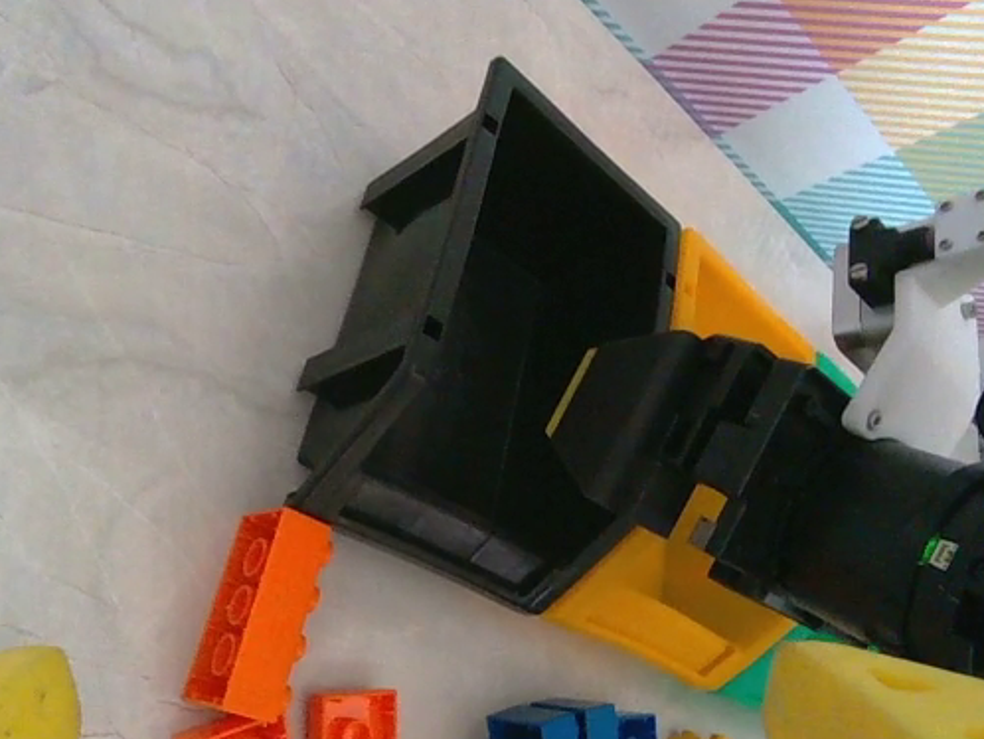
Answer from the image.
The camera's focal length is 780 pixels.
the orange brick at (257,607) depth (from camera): 24 cm
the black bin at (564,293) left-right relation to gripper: right
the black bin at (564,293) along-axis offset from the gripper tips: 30 cm
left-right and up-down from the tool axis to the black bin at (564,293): 7 cm to the right; 5 cm down
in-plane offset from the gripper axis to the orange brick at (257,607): 5 cm to the left; 9 cm down
